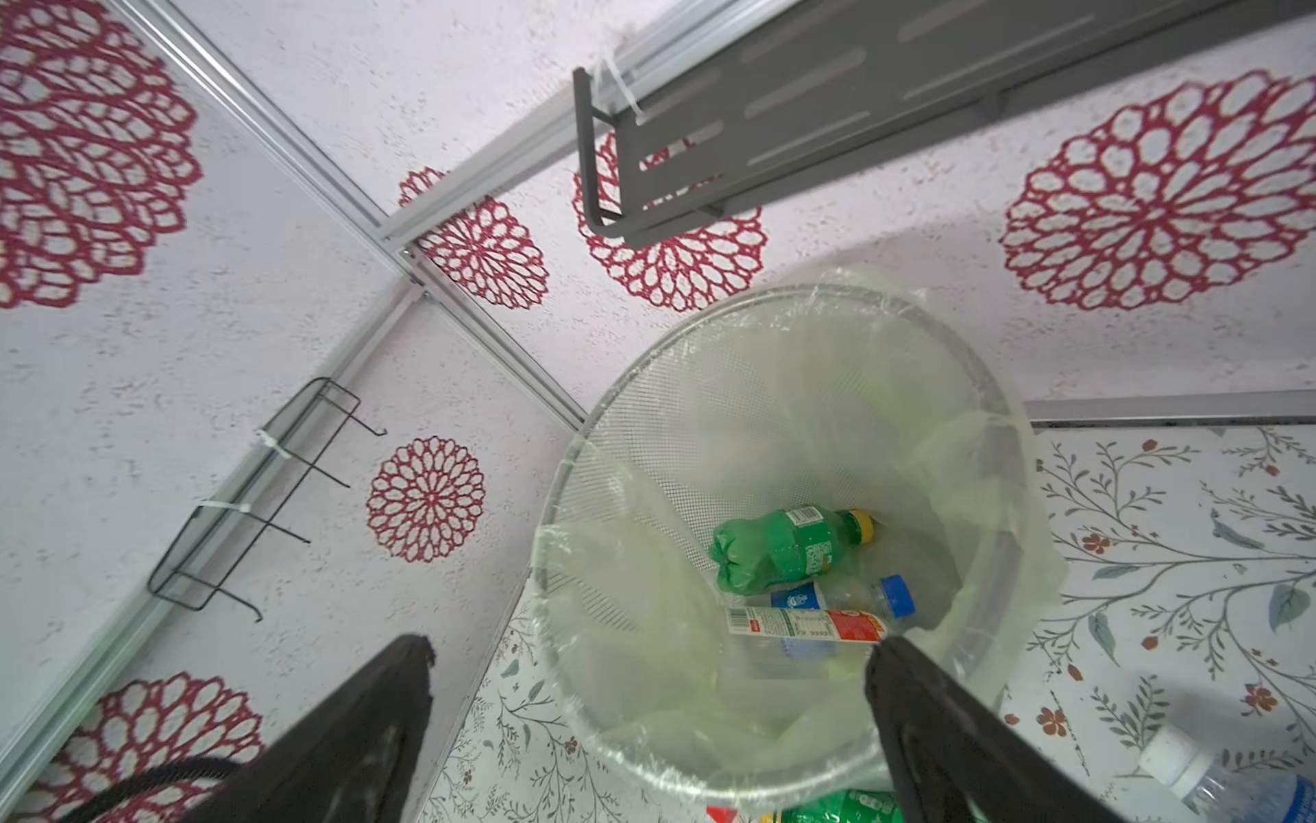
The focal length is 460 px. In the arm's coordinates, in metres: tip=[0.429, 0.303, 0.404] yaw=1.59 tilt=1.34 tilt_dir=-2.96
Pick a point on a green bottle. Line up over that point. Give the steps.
Green bottle: at (774, 550)
Where the gripper would land: (830, 768)
Gap right in the picture ≈ -0.069 m
Gap up in the picture ≈ 0.193 m
Picture right, in the arm's axes = (cos(yaw), sin(yaw)) = (cos(1.59), sin(1.59)) = (-0.019, 1.000)
Picture up, in the arm's axes = (-sin(yaw), cos(yaw)) = (-1.000, -0.019)
Move = gap right * picture right + gap up * picture up = -0.069 * (-0.019, 1.000) + 0.193 * (-1.000, -0.019) = (-0.192, -0.073) m
Goal = tip + move = (0.429, 0.303) + (-0.192, -0.073) = (0.237, 0.230) m
Distance to move = sqrt((-0.192)^2 + (-0.073)^2) = 0.205 m
Lined up before moving (within 0.02 m)? 0.205 >= 0.02, so no
